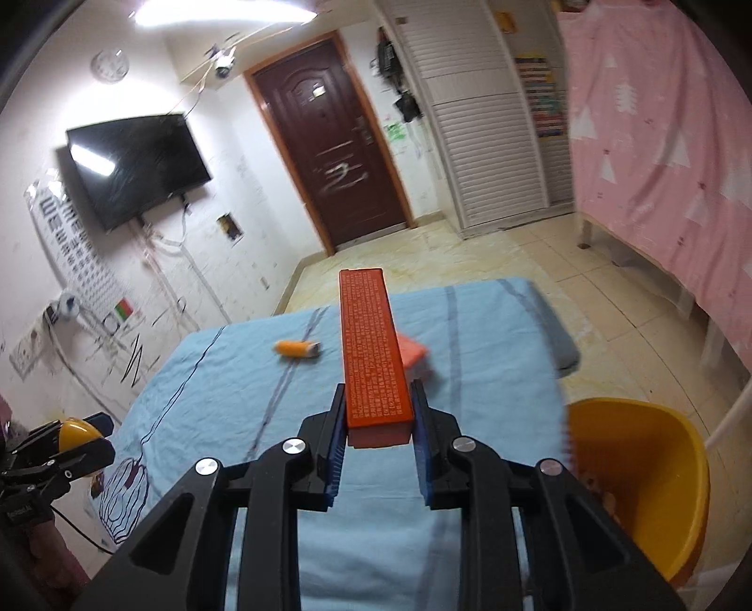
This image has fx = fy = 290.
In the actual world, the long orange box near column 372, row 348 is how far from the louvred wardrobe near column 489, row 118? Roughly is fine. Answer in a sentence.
The louvred wardrobe lies at a distance from the long orange box of about 2.1 m.
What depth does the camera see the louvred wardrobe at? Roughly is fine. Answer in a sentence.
Seen from the camera, the louvred wardrobe lies at a depth of 1.5 m.
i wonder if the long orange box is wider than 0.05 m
no
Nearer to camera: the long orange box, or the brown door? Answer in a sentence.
From the camera's viewpoint, the closer of the long orange box and the brown door is the long orange box.
